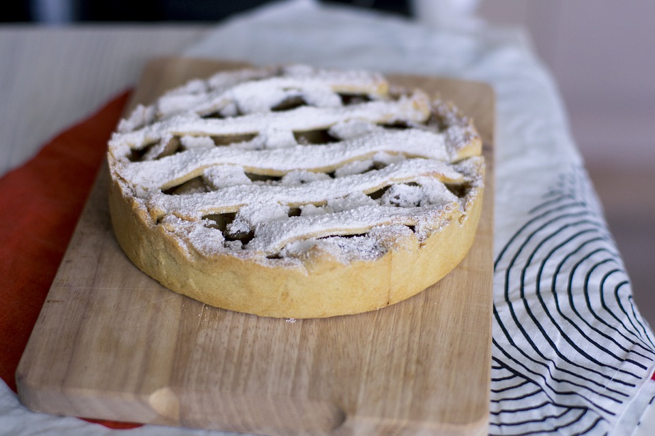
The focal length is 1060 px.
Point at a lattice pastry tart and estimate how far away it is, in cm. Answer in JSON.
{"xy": [296, 191], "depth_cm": 63.2}
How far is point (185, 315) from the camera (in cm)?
61.3
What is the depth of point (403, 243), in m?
0.601
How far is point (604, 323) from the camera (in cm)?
63.7
